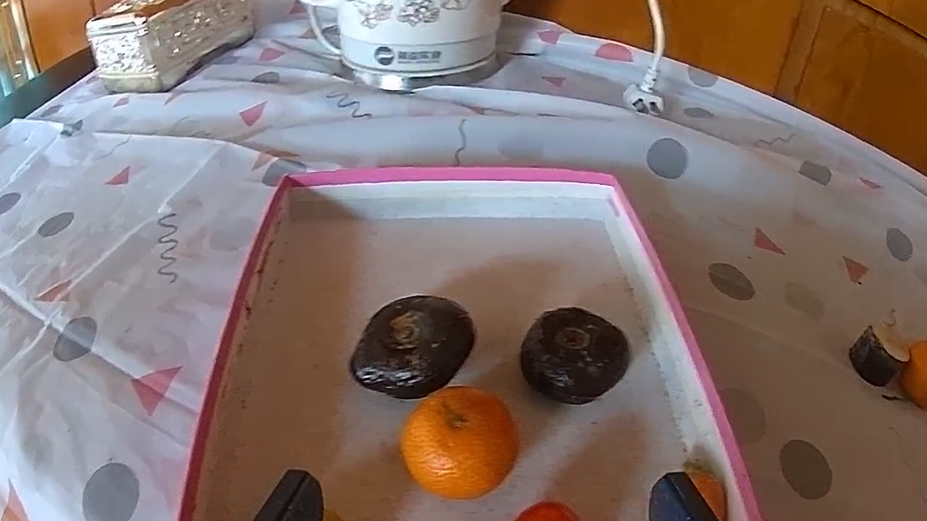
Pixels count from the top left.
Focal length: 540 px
Drag the silver tissue box at 167,28 horizontally toward the nearest side edge of the frame. Which of its sides is at the back, left or right?
a. right
b. left
a
Would recording the width of the orange at 456,435 in place of the width of the silver tissue box at 167,28 overestimate or underestimate the true width of the silver tissue box at 167,28?
a. underestimate
b. overestimate
a
Which thirds line would the silver tissue box at 167,28 have to cross the centre of the frame to reach: left or right?
a. left
b. right
b
